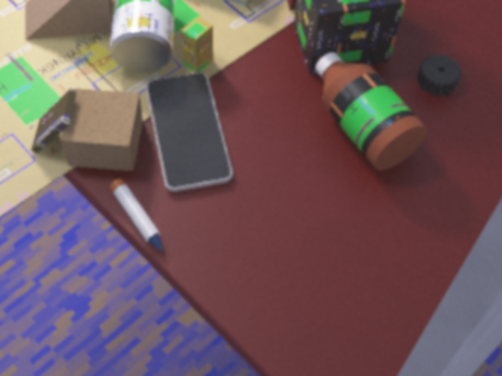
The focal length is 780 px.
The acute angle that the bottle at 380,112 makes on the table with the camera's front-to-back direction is 35°.
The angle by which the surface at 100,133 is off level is 0°.
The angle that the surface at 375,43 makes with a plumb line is 0°.
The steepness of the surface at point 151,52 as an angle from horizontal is 90°.
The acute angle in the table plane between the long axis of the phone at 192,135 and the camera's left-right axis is 77°.
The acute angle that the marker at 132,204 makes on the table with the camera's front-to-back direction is 38°.
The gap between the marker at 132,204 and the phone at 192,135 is 3.6 centimeters.
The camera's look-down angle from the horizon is 59°.
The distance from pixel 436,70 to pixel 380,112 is 13.7 centimeters.
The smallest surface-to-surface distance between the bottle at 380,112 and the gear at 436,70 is 6.1 centimeters.
